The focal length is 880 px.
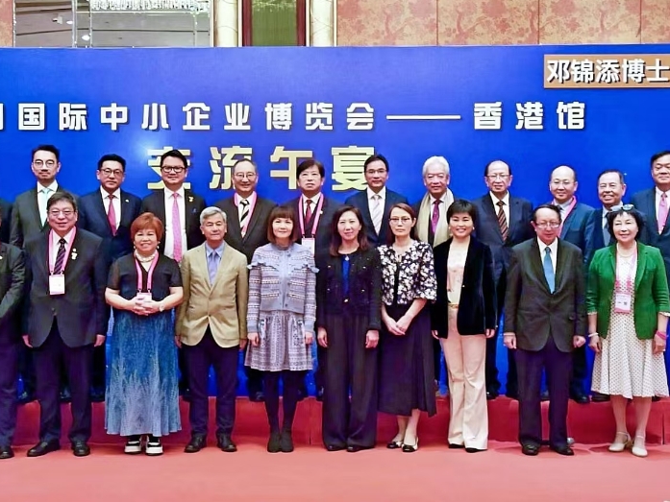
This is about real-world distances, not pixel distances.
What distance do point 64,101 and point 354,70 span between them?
171 cm

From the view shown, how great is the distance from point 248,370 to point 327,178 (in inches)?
48.6

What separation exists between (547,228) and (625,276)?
469 millimetres

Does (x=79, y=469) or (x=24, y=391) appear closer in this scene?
(x=79, y=469)

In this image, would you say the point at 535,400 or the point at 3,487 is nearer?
the point at 3,487

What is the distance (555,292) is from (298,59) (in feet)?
6.61

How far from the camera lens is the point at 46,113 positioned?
509 cm

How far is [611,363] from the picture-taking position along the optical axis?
4.50 metres

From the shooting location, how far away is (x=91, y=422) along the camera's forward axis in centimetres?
466

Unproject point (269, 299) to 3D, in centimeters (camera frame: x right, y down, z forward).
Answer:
(-33, 25, 444)

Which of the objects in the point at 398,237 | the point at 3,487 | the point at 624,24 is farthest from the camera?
the point at 624,24

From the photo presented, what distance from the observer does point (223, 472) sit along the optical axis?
13.3ft

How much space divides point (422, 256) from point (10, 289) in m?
2.08

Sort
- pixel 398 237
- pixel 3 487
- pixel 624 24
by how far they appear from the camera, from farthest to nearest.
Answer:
pixel 624 24 → pixel 398 237 → pixel 3 487

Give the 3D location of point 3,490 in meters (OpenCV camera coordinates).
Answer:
(-1.43, 1.04, 3.73)

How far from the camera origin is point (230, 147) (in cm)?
516

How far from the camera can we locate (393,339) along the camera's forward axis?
452 cm

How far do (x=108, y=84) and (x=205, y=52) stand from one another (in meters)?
0.60

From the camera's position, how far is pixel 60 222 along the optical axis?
4.34m

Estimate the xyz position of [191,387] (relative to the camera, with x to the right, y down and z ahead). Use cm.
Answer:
(-74, 70, 449)

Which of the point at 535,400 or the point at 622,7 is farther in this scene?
the point at 622,7

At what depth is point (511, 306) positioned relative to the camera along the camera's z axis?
4.52 meters

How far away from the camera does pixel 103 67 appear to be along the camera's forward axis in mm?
5117
